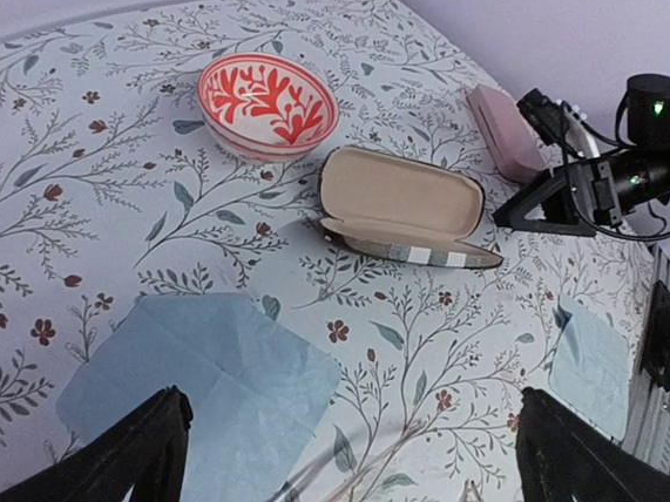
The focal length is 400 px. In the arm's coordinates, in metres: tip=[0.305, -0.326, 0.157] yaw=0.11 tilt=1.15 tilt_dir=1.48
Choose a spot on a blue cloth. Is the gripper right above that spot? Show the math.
Blue cloth: at (257, 384)
Going straight down, the gripper lands at: (247, 449)
Offset right in the picture: about 0.003 m
Offset up in the picture: about 0.042 m
Picture right, in the arm's axes = (cos(yaw), sin(yaw)) = (cos(0.11), sin(0.11)) = (0.994, 0.110)
Picture up, in the arm's axes = (-sin(yaw), cos(yaw)) = (-0.110, 0.994)
Move = offset right * picture right + offset up * picture up = 0.003 * (0.994, 0.110) + 0.042 * (-0.110, 0.994) = (-0.002, 0.042) m
Target = tip + move = (0.305, -0.326) + (-0.002, 0.042) = (0.303, -0.284) m
Length of the move = sqrt((-0.002)^2 + 0.042^2) = 0.042 m
Lined up (within 0.02 m)? 0.042 >= 0.02, so no
